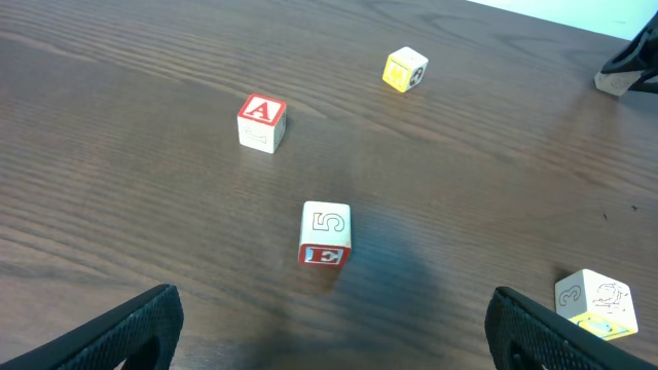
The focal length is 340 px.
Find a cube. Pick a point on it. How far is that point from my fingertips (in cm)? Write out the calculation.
Where the fingertips would meet: pixel (328, 303), depth: about 9.5 cm
Cube: pixel (325, 237), depth: about 19.8 cm
Forward = object depth - fingertip depth = 19.8 - 9.5 = 10.3 cm
Right of the fingertips: about -0.3 cm
Down from the fingertips: about -0.3 cm
Straight-line distance = sqrt(forward^2 + right^2 + down^2) = sqrt(10.3^2 + (-0.3)^2 + (-0.3)^2) = 10.3 cm
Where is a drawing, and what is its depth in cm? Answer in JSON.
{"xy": [572, 292], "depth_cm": 21.7}
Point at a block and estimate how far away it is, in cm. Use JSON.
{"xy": [592, 297], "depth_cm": 20.4}
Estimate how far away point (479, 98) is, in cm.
36.3
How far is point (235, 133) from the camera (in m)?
0.28
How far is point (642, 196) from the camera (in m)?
0.31
